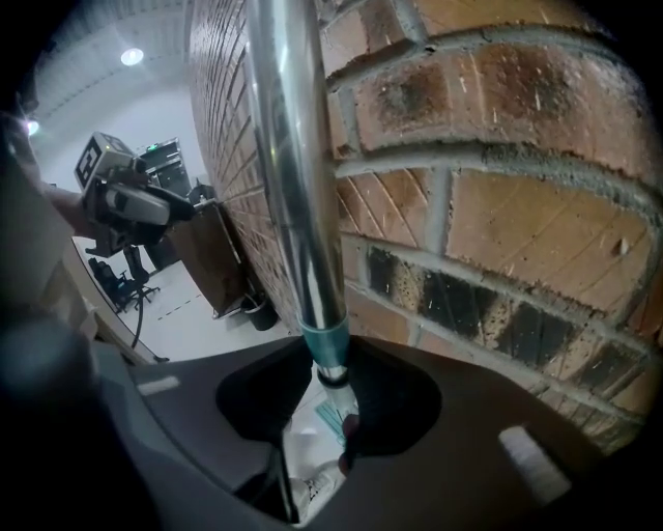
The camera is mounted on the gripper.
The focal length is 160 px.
Input: Which is further off, the surface at (x=256, y=315) or the surface at (x=436, y=169)? Reply in plain English.
Output: The surface at (x=256, y=315) is further.
Input: When you look at this picture and think about how far things are from the camera, which would you say is nearer, the surface at (x=243, y=215) or the surface at (x=233, y=272)? Reply in plain English.
Output: The surface at (x=243, y=215), by the look of it.
Input: Along the viewing direction, how far away is the surface at (x=413, y=295)? Reply in plain English.
Output: Roughly 4.5 inches.
